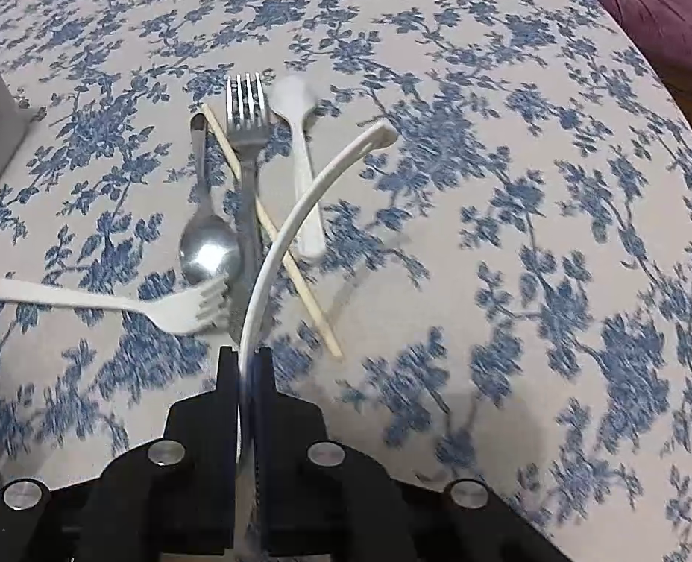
Measured from the camera, pixel (631,291) is 21.6 cm away.
The estimated depth of pixel (43,213) from the camera is 23.4 cm.
The camera is separated from pixel (573,120) by 28.6 cm.
Judging by eye, pixel (139,412) is 17.8 cm from the camera.
Of the pair pixel (69,99) and pixel (92,286), the one farther out is pixel (69,99).
